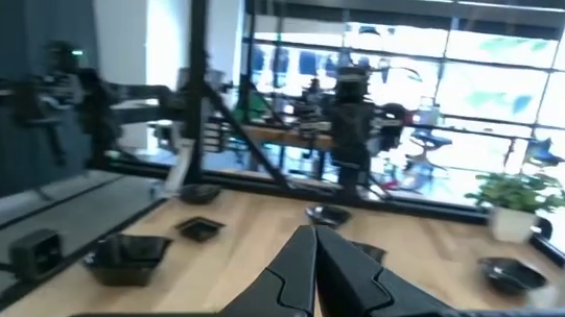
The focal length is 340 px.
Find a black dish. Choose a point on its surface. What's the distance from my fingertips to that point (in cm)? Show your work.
Where the fingertips would meet: at (322, 244), depth ~ 10.9 cm
Black dish: at (513, 277), depth ~ 48.5 cm
Ahead = object depth - fingertip depth = 48.5 - 10.9 = 37.6 cm
Right of the fingertips ~ 31.1 cm
Down from the fingertips ~ 11.4 cm
Straight-line distance = sqrt(ahead**2 + right**2 + down**2) = sqrt(37.6**2 + 31.1**2 + 11.4**2) = 50.1 cm
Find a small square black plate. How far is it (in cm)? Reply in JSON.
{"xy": [199, 228], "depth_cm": 56.0}
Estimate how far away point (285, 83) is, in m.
4.27
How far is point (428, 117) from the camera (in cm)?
430.5
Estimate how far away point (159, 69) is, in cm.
365.7
